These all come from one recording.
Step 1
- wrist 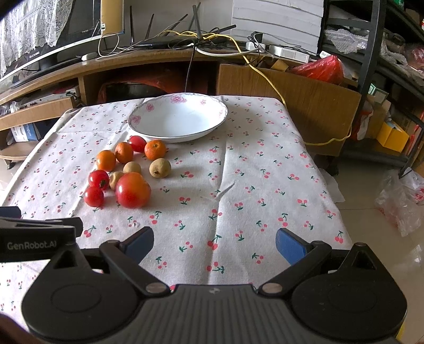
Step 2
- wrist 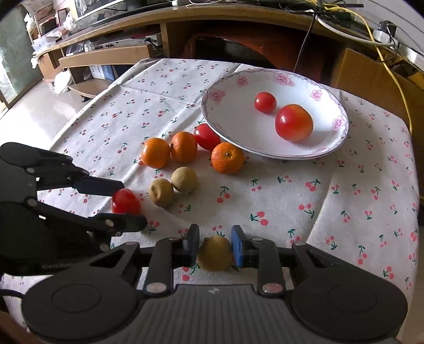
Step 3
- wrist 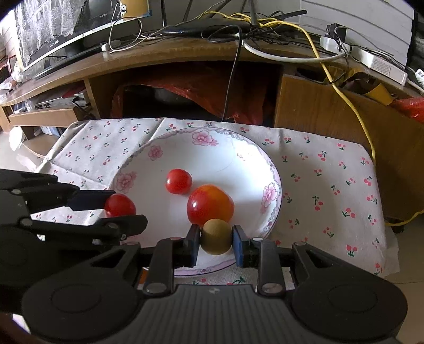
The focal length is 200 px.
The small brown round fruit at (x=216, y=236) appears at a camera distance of 5.1 inches.
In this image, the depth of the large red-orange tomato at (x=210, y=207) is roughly 6.6 inches.
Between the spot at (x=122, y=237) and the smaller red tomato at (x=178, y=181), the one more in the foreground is the spot at (x=122, y=237).
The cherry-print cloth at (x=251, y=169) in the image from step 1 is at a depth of 11.1 inches.
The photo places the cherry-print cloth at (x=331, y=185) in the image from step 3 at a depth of 8.4 inches.
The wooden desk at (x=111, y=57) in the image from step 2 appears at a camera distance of 17.4 inches.
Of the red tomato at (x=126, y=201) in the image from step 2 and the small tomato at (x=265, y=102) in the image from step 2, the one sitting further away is the small tomato.
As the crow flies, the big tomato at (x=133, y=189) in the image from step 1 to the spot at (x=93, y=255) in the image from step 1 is 5.6 inches.
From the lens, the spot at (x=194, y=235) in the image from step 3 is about 4.5 inches away.
